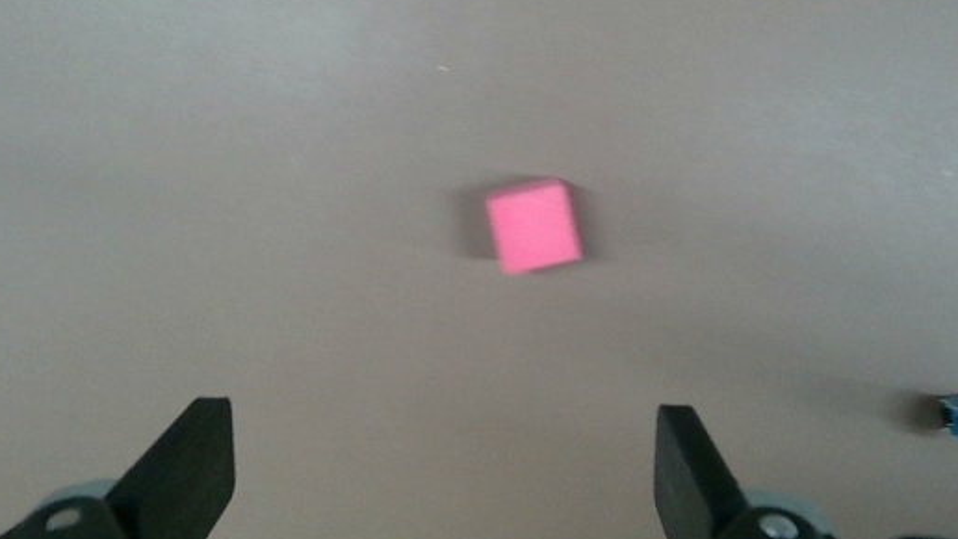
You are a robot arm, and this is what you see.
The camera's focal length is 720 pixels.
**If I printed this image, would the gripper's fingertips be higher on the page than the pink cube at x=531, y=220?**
No.

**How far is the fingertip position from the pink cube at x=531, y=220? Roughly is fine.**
I estimate 39 centimetres.

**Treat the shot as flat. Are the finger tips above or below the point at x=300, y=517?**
In the shot, the finger tips are above the point at x=300, y=517.

